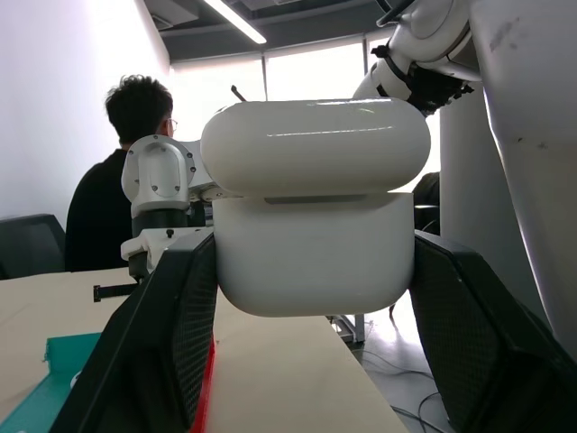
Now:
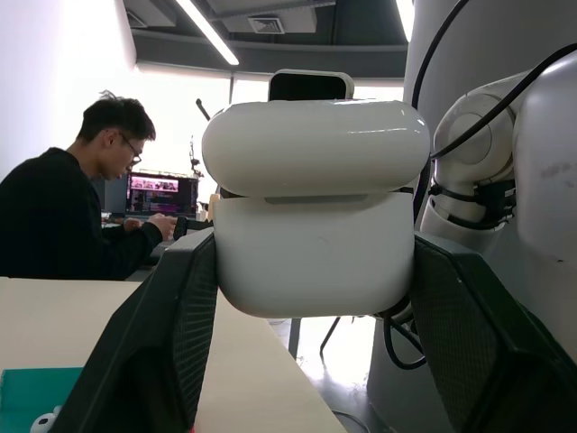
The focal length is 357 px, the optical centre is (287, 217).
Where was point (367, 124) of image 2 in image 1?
moved
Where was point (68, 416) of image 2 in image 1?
on the gripper
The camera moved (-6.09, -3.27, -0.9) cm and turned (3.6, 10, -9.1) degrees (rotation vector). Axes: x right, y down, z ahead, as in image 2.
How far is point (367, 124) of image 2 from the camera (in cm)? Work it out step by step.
Same point in image 1: it moved, so can't triangulate
Depth by eye ~ 7.4 cm
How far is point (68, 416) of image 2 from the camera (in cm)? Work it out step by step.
Same point in image 1: it moves with the camera, so can't triangulate
Depth by eye ~ 5.1 cm
